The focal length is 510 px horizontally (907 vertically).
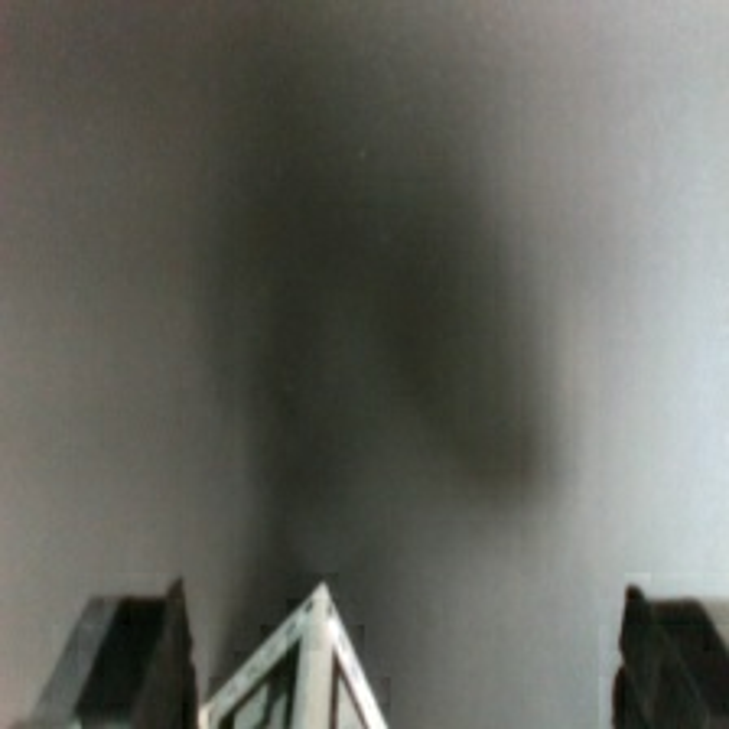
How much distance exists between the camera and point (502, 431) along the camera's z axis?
0.317ft

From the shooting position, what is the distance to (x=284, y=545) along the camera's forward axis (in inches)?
3.94

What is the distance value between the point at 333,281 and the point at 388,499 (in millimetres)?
26

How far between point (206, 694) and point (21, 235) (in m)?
0.06

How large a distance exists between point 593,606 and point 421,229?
0.185 ft

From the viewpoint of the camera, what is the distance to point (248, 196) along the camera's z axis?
88 millimetres

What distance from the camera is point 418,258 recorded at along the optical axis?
0.09m

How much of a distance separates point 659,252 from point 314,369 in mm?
62

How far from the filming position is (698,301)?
9.2 cm

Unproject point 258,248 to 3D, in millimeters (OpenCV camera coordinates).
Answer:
(-19, -11, 89)

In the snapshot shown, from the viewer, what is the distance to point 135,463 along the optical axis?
0.317ft

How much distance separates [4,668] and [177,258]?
63 mm

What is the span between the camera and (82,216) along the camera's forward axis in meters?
0.09

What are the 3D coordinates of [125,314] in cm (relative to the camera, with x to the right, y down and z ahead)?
(-4.3, -0.4, 9.1)

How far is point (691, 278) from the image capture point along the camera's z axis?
0.300ft

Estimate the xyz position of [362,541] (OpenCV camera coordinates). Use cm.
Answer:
(-0.1, 2.0, 10.0)

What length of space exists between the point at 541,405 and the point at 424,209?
0.100 ft

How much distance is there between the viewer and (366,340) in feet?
0.30
